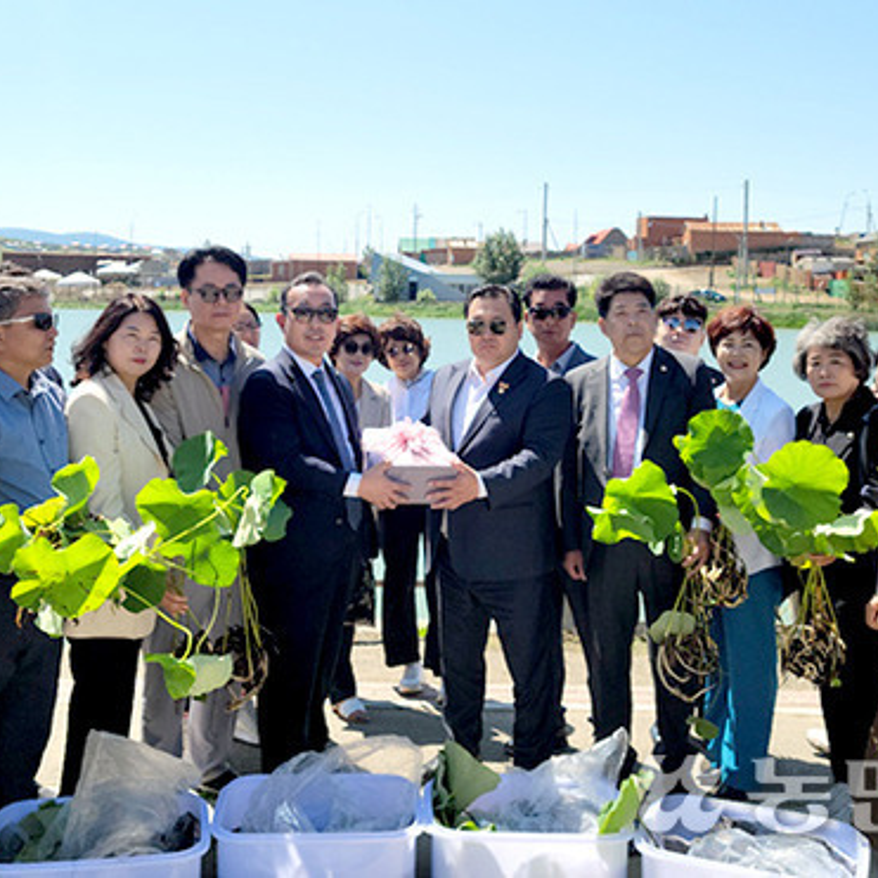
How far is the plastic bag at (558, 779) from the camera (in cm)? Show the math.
Edge pixels: (467, 812), (625, 755)
Actual span ≈ 41.4 cm
Span in the image = sqrt((625 - 467)^2 + (812 - 755)^2) = 168 px
Focal length ≈ 1040 px
Depth = focal length * actual span / span in the image = 1040 * 41.4 / 168 = 256.3 cm
